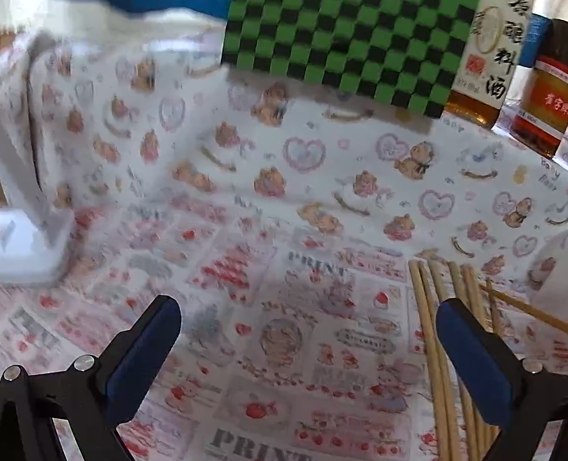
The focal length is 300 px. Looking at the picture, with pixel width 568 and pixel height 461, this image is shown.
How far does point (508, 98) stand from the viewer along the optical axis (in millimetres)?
238

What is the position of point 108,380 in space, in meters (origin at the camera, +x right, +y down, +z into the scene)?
(-0.047, 0.040, 0.063)

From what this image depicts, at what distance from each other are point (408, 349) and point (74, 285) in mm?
260

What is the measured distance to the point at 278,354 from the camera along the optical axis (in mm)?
185

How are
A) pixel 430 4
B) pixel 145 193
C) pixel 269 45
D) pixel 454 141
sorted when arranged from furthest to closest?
pixel 145 193 > pixel 454 141 > pixel 269 45 > pixel 430 4

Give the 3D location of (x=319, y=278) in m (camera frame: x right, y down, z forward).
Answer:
(0.029, 0.040, 0.248)

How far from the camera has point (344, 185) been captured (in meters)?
0.265

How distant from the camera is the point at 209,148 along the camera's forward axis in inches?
10.53

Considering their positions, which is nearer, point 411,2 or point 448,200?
point 411,2

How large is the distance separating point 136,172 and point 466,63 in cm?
34.1

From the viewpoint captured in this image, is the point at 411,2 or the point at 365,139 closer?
the point at 411,2

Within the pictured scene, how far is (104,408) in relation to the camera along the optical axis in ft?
0.184

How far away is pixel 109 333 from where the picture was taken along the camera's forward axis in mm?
168

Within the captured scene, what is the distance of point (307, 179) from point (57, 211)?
237 mm

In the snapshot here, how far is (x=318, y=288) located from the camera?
0.240 meters

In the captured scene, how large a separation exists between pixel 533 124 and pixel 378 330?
0.258 meters

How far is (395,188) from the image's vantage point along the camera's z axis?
25.7cm
